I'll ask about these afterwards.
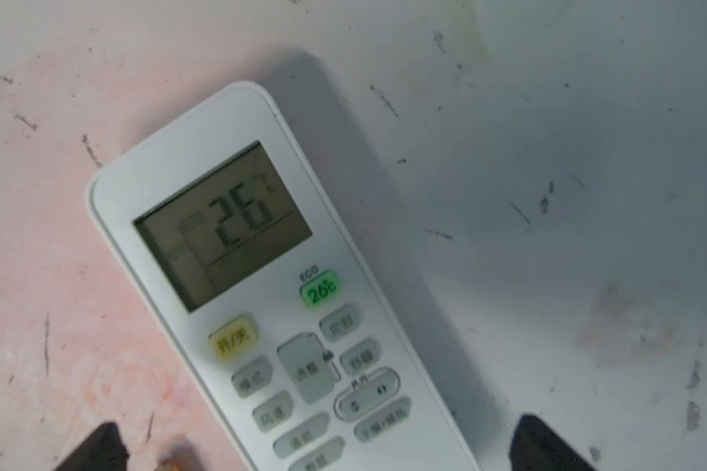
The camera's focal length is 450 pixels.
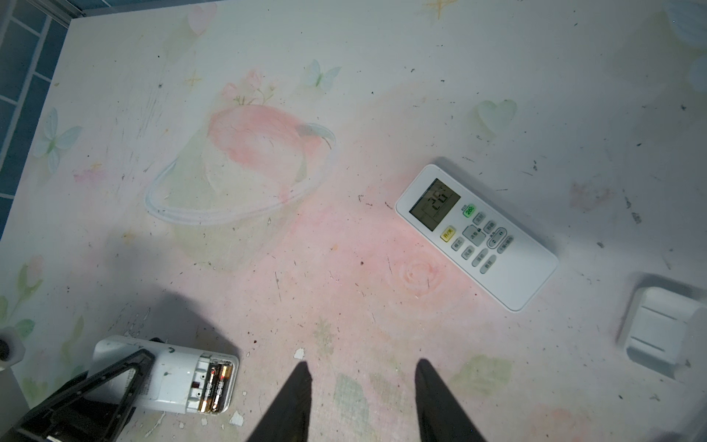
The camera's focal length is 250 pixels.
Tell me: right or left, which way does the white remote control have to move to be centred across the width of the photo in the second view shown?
left
